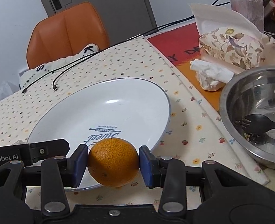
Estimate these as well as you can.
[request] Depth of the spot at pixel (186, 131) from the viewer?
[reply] 24.5 centimetres
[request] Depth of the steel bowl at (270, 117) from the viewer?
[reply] 20.1 centimetres
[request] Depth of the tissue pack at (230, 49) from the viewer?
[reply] 28.5 centimetres
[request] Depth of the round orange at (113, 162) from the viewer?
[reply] 11.9 centimetres
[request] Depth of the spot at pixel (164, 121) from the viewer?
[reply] 21.8 centimetres
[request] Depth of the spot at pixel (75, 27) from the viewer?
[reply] 88.0 centimetres
